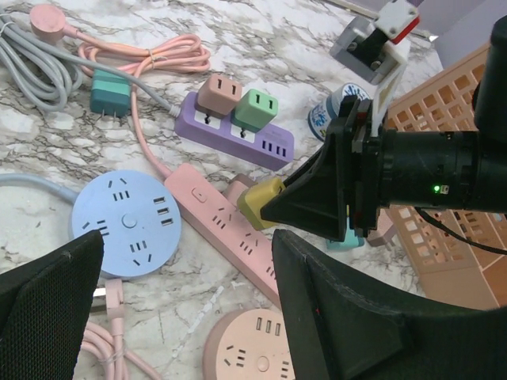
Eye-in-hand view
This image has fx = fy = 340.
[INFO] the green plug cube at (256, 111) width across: 1.7 inches
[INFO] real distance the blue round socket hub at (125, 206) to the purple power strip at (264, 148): 7.8 inches
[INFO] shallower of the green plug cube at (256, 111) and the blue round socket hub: the blue round socket hub
